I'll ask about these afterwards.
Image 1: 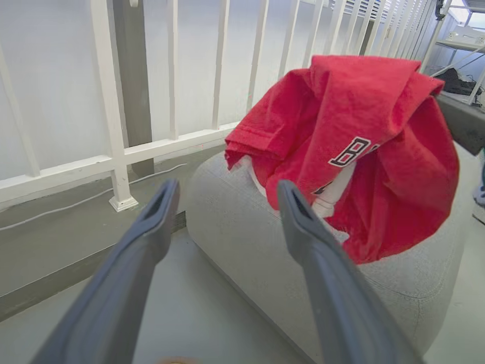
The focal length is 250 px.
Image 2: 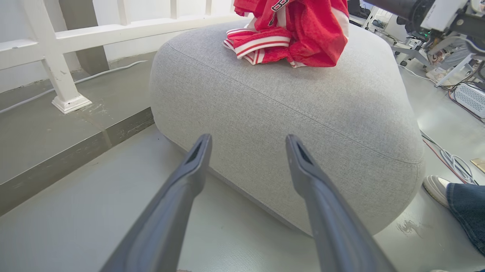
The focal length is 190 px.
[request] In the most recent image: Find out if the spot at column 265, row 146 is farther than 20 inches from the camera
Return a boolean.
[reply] False
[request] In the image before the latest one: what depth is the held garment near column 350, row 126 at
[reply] 6.0 inches.
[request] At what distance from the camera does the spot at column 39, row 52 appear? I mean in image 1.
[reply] 24.8 inches.
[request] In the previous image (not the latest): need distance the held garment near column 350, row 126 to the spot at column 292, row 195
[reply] 3.3 inches.
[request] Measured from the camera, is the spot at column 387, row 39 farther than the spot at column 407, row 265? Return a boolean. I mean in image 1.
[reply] True
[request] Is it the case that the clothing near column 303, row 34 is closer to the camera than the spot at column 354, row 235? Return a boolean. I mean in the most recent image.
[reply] False
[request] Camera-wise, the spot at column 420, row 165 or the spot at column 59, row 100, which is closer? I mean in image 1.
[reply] The spot at column 420, row 165.
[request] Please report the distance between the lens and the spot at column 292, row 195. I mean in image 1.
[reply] 3.7 inches.
